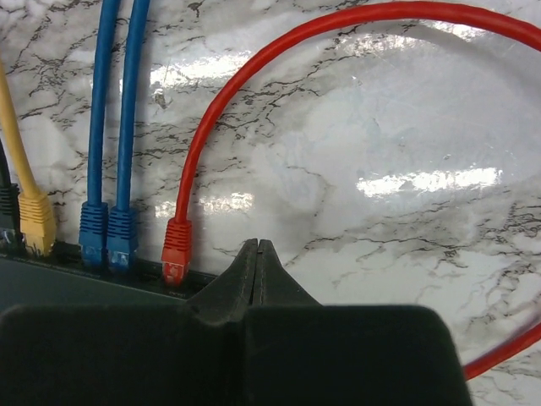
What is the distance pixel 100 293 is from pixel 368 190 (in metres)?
0.143

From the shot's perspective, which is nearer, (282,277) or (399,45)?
(282,277)

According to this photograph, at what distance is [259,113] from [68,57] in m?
0.092

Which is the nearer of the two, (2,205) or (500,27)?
(500,27)

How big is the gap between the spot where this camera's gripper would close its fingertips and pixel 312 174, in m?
0.043

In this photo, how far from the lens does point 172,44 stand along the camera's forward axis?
0.473 ft

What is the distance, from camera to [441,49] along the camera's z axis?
0.133 m

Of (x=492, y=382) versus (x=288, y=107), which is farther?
(x=492, y=382)

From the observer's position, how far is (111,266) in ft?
0.560

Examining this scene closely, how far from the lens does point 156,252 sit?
18.2 cm

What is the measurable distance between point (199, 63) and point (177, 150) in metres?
0.041

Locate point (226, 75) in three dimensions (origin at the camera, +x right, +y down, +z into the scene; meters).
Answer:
(-0.021, -0.057, 0.146)

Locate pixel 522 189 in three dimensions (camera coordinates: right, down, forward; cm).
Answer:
(11.4, -0.7, 14.9)

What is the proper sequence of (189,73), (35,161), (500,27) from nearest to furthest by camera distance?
(500,27) < (189,73) < (35,161)

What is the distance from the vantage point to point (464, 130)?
0.470 ft

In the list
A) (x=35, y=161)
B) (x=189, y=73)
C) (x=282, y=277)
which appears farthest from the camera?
(x=35, y=161)

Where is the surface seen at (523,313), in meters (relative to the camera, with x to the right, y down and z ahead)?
(0.131, 0.057, 0.171)

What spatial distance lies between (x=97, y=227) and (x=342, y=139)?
0.127 m

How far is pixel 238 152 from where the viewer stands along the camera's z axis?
158mm

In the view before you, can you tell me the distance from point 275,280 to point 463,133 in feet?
0.357

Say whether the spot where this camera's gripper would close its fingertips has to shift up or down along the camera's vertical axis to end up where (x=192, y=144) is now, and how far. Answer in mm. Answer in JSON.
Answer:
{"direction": "up", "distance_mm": 47}

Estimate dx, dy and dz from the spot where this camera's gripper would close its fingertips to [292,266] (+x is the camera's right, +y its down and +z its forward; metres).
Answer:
(0.016, 0.013, 0.027)

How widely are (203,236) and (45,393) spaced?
0.148m

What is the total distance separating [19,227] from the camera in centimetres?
17.3

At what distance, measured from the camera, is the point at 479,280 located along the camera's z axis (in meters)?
0.167

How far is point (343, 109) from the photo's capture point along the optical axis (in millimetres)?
146

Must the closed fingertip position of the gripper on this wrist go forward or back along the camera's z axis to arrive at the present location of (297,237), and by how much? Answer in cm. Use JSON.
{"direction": "forward", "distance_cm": 2.1}
